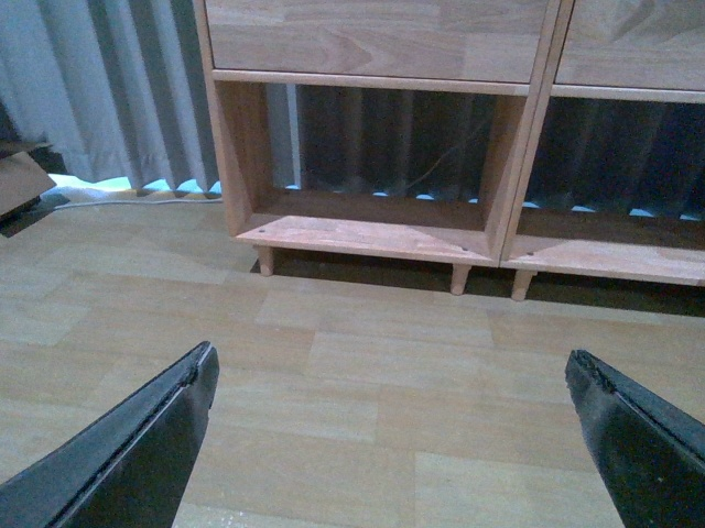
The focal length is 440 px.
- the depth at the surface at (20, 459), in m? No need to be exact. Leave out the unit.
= 0.66
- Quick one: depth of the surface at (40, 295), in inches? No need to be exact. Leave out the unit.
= 39
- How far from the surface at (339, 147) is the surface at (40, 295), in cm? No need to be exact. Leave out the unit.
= 82
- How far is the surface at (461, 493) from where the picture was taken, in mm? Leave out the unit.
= 633
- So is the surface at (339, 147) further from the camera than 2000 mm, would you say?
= Nope
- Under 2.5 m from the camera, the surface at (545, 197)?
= Yep
